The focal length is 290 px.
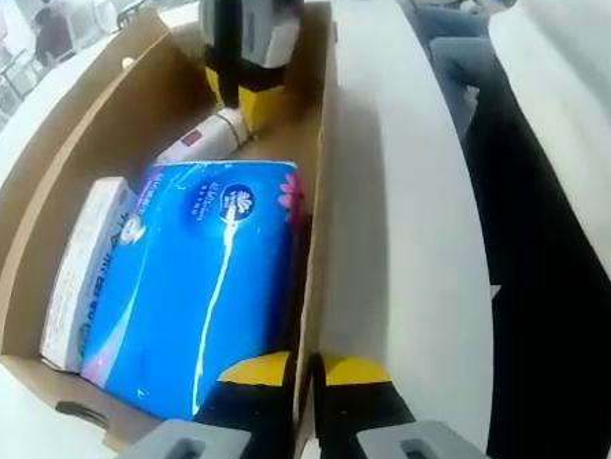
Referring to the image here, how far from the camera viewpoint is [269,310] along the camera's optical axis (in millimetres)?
116

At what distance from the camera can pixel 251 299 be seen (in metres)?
0.114

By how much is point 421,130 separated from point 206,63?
0.185 metres

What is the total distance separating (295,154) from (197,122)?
0.118m

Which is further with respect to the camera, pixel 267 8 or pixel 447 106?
pixel 447 106

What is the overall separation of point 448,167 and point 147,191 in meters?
0.208

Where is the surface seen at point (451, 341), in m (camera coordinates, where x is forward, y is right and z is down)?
(0.145, 0.085, 0.065)

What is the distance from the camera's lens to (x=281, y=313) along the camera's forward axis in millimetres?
121

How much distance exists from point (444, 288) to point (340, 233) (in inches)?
2.96

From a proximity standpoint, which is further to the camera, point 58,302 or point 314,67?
point 314,67

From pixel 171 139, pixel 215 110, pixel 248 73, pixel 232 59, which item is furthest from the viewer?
pixel 215 110

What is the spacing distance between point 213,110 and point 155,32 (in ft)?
0.349

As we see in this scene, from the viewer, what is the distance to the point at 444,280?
163mm

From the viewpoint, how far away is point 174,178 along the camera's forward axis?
0.145 metres

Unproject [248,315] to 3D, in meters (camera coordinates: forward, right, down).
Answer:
(0.112, -0.023, 0.035)

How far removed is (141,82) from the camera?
0.597 feet

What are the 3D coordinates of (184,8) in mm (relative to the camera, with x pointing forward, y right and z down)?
(524, -299, -553)

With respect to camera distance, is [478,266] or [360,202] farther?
[360,202]

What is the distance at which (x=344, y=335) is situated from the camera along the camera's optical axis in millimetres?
157

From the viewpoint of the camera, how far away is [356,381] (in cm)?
7.9

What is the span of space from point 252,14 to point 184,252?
13.2 cm

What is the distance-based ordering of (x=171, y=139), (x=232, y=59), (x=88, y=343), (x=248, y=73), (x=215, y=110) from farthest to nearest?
(x=215, y=110) → (x=171, y=139) → (x=232, y=59) → (x=248, y=73) → (x=88, y=343)

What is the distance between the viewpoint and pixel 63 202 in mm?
127
